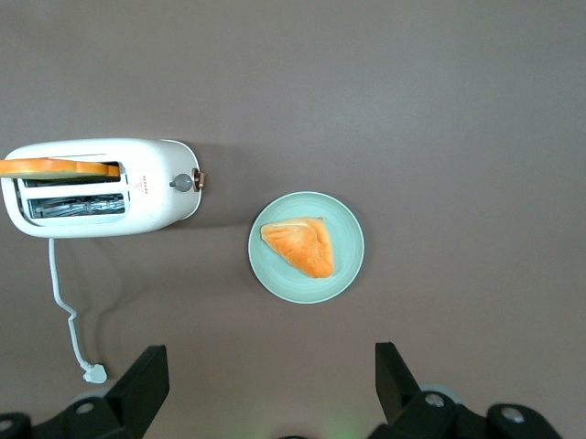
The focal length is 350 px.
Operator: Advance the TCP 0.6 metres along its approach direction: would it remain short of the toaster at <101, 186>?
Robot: no
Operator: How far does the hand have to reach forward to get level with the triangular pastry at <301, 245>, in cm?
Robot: Roughly 42.6 centimetres ahead of the tips.
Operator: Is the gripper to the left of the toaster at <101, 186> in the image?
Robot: no
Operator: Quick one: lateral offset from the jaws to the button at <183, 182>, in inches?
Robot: Maybe 5.6 inches to the left.
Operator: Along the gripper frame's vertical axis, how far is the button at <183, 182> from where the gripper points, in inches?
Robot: The up/down offset of the button at <183, 182> from the tool axis, in the gripper frame, is 2.5 inches up.
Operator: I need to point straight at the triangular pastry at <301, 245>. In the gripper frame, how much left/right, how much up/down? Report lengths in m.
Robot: Move 0.015 metres to the right and 0.043 metres down.
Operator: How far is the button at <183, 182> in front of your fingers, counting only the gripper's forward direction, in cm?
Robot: Estimated 32.5 centimetres.
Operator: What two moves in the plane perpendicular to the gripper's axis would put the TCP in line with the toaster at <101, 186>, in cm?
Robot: To center the toaster at <101, 186> on the tool axis, the gripper moves 24.9 centimetres to the left and 5.8 centimetres up.
